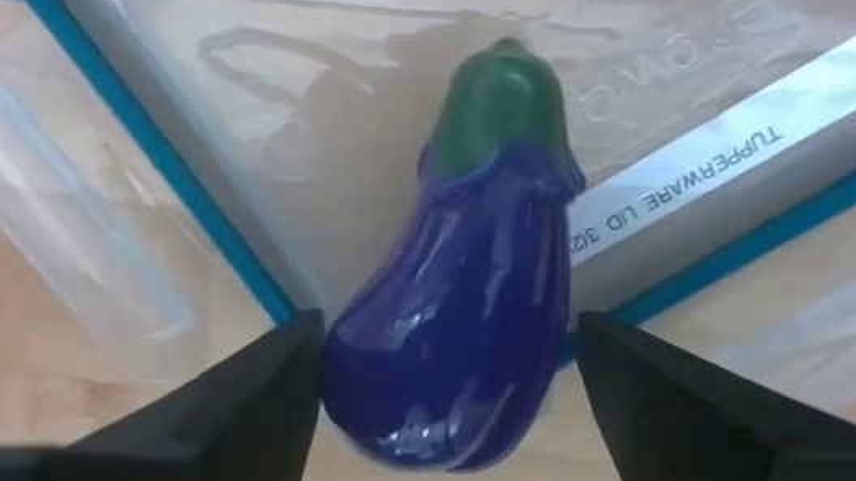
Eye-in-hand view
Input: Would the flat blue-rimmed lid located at (742, 101) have to move rightward in the picture to reach its centre?
Output: no
Input: If this picture were rotated 90 degrees clockwise, which of the blue-purple eggplant located at (457, 330) or the flat blue-rimmed lid located at (742, 101) would be further left?
Output: the blue-purple eggplant
Input: Which direction, right or left, should a viewer glance to move from the flat blue-rimmed lid located at (742, 101) over to the blue-purple eggplant located at (457, 330) in this picture?
Output: left
